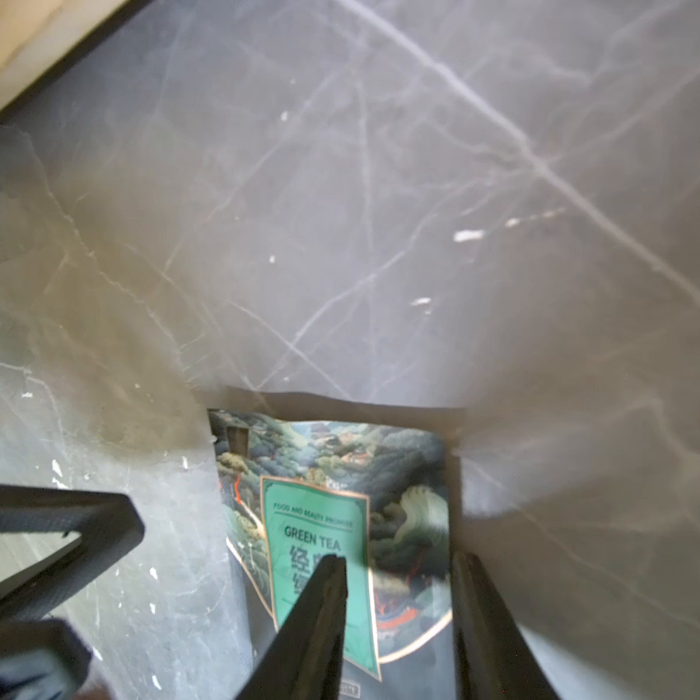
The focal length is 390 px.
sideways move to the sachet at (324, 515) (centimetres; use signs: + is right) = -2.1
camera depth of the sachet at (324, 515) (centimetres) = 11.8
